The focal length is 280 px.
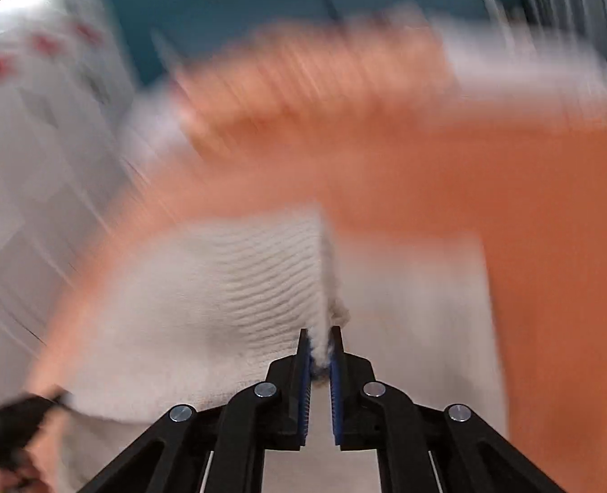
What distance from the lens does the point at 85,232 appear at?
1.12m

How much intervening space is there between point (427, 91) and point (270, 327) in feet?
2.03

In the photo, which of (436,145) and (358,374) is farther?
(436,145)

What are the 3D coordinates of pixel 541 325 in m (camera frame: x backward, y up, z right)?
(-0.171, -0.066, 0.208)

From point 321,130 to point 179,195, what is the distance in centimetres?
40.2

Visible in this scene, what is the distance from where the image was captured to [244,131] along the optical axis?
0.71 metres

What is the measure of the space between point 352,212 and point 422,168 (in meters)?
0.15

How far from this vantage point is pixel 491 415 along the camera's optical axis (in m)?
0.13

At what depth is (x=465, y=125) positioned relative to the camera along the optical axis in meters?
0.51

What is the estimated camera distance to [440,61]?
0.48m

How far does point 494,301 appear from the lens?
0.683 ft

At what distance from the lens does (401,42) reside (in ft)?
1.66

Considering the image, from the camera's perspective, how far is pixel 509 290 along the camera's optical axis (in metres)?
0.21

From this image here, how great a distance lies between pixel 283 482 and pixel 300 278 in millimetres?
158

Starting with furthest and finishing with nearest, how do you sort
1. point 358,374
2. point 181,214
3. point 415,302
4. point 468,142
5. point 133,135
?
point 133,135, point 181,214, point 468,142, point 415,302, point 358,374

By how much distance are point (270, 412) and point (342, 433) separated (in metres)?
0.02

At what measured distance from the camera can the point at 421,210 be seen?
0.33m

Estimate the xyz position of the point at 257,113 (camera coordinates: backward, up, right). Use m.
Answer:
(-0.666, 0.348, -0.123)

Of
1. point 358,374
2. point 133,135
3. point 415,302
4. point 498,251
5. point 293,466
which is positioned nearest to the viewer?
point 358,374

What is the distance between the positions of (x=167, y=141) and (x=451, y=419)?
94.0 cm

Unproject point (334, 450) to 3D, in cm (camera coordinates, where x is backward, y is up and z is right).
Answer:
(-16.2, -14.9, 2.0)

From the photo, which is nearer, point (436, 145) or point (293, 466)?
point (293, 466)

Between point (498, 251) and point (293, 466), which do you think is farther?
point (498, 251)
